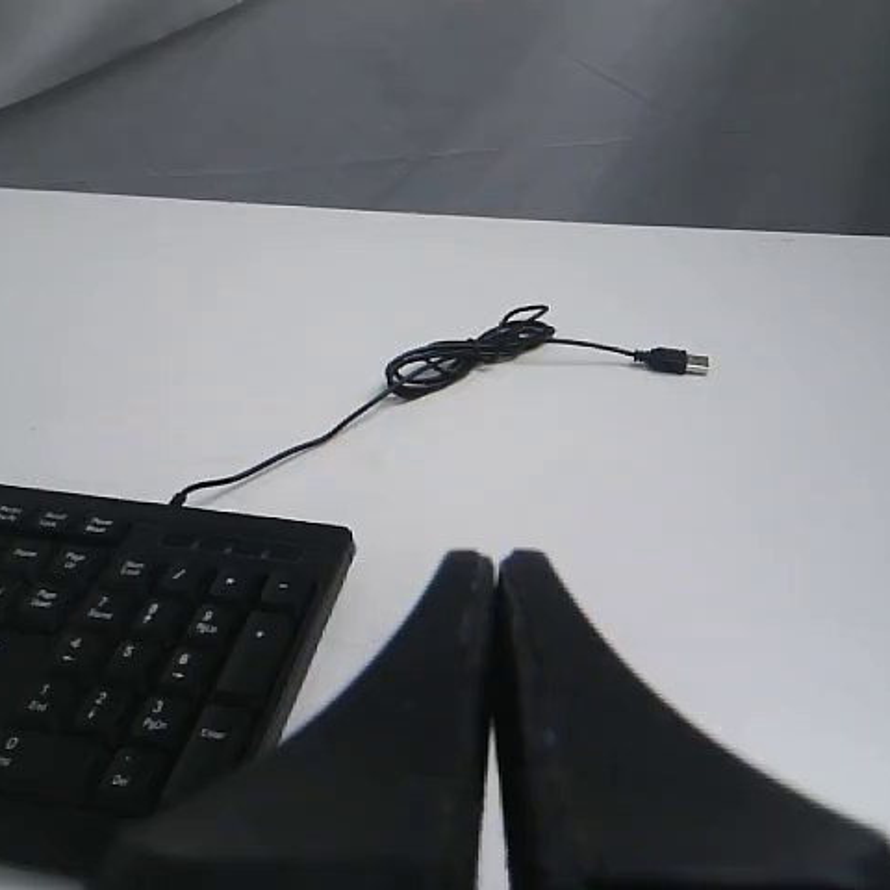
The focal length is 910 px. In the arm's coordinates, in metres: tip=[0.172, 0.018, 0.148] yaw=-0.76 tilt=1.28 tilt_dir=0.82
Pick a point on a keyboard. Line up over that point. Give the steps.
Keyboard: at (75, 657)
Where the gripper would land: below the picture
Error right in the picture ≈ -0.124 m
Error up in the picture ≈ 0.103 m
Picture right, in the arm's axes = (cos(yaw), sin(yaw)) = (cos(-0.76), sin(-0.76)) = (0.725, -0.689)
Picture up, in the arm's axes = (-sin(yaw), cos(yaw)) = (0.689, 0.725)
Move = error right × picture right + error up × picture up = -0.124 × (0.725, -0.689) + 0.103 × (0.689, 0.725) = (-0.019, 0.160) m
Goal = tip + move = (0.172, 0.018) + (-0.019, 0.160) = (0.153, 0.178) m
Length of the move = √((-0.019)² + 0.160²) = 0.161 m
Lined up already (within 0.02 m)? 0.161 ≥ 0.02, so no
